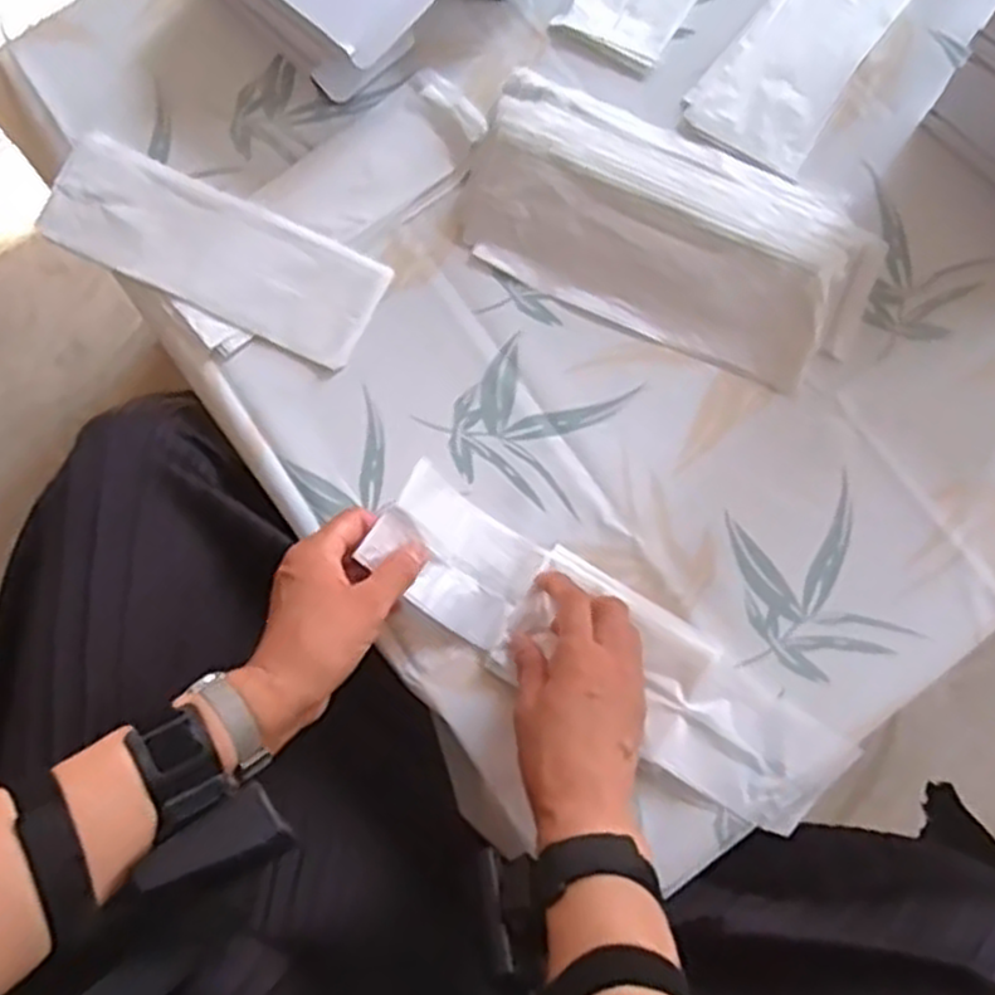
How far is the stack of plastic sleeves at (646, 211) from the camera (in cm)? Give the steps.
Edge pixels: (475, 157), (860, 319)
Physical size ≈ 29.6 cm
Apparent size = sqrt((860 - 475)^2 + (319 - 157)^2) = 418 px
Focal length ≈ 930 px
Distance = focal length * physical size / apparent size = 930 * 29.6 / 418 = 65.9 cm
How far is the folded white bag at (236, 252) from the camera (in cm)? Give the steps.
Edge pixels: (56, 176), (369, 323)
Physical size ≈ 25.1 cm
Apparent size = sqrt((369 - 56)^2 + (323 - 176)^2) = 346 px
Distance = focal length * physical size / apparent size = 930 * 25.1 / 346 = 67.5 cm
